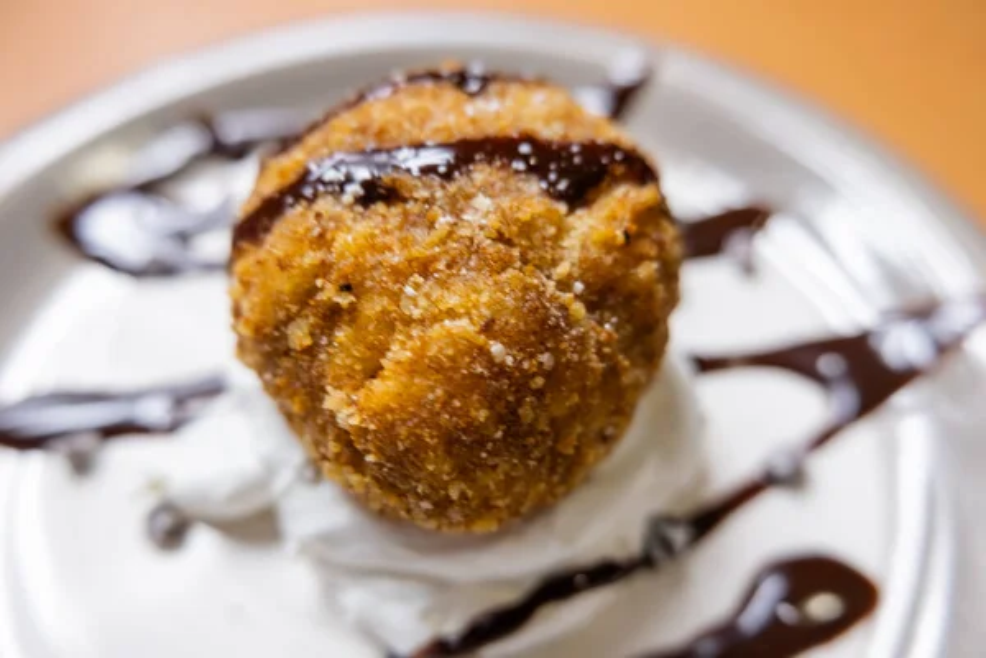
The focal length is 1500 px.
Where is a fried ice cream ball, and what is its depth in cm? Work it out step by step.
Position in the image: (454, 301)
Edge pixels: (414, 522), (497, 78)
Apparent size = √((497 - 414)² + (522 - 78)²) = 452 px
Physical size ≈ 7.0 cm
Depth = focal length × physical size / apparent size = 1500 × 7.0 / 452 = 23.2 cm
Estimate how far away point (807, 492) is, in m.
0.284
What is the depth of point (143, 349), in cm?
30.6
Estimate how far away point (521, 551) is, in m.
0.258
